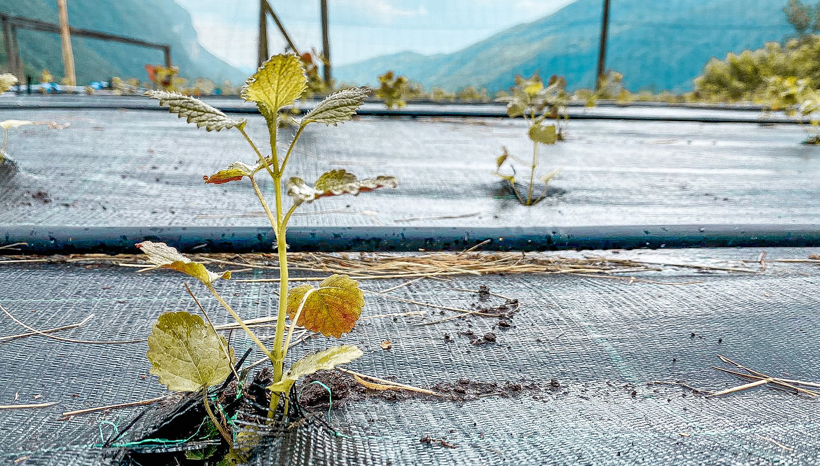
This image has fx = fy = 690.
Range to the rounded leaf at (316, 364) (cm)?
Answer:
39.7 cm.
Which is closest to the camera between the point at (770, 385) and the serrated leaf at (336, 185)?
Answer:
The serrated leaf at (336, 185).
Tell me how much more distant the point at (771, 380) is than the point at (233, 388). Measure in cm.
Answer:
8.6 cm.
Give me the range from the camera to the point at (343, 298). Measure in cm.
Answer:
44.1 cm.
How far apart are the serrated leaf at (336, 185) and the rounded leaf at (316, 364) in real space, point to point (cm)?
Answer:
10.5 cm.
